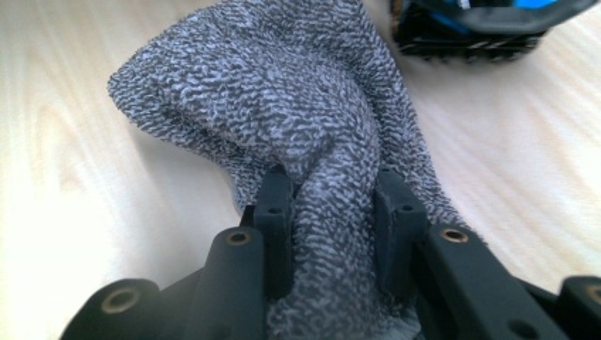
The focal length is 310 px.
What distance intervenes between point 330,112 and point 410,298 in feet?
0.18

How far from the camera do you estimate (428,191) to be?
3.87 inches

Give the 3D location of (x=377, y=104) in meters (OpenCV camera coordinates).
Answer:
(0.028, -0.023, 0.109)

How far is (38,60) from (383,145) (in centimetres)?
18.3

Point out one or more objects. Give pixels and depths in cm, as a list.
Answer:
- grey knitted cloth (284, 91): 9.0 cm

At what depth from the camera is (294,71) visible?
9.6 cm

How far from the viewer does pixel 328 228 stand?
0.08 metres

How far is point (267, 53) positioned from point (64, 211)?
0.11 metres

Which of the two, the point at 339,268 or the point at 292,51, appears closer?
the point at 339,268

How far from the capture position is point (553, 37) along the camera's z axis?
5.68 inches

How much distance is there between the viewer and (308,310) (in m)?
0.07

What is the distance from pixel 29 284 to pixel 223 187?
8.2 centimetres

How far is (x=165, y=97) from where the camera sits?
92 mm

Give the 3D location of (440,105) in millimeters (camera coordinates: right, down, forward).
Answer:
(62, -28, 135)

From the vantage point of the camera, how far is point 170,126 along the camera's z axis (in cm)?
9.7

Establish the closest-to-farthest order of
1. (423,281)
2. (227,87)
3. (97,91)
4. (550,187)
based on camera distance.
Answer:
(423,281)
(227,87)
(550,187)
(97,91)

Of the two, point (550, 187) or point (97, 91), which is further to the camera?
point (97, 91)

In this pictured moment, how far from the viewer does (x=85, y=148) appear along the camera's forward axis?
0.14 metres
